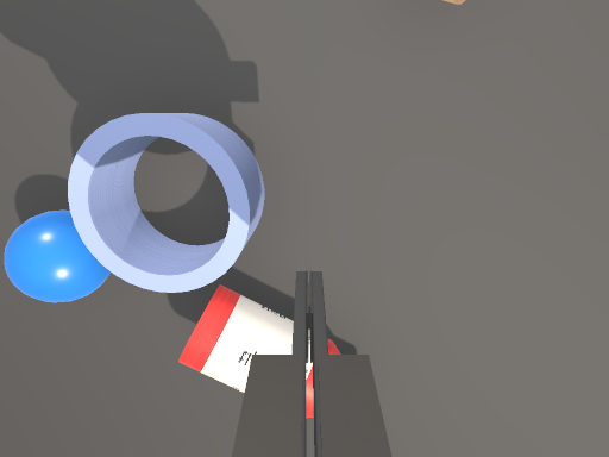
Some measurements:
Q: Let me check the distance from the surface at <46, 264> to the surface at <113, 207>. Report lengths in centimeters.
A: 5 centimetres
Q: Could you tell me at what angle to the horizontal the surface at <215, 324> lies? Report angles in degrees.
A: 43 degrees
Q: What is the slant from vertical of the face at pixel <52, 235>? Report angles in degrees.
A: 37 degrees
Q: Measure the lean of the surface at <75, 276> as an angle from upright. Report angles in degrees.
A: 42 degrees
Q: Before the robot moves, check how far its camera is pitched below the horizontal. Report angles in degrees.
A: 72 degrees
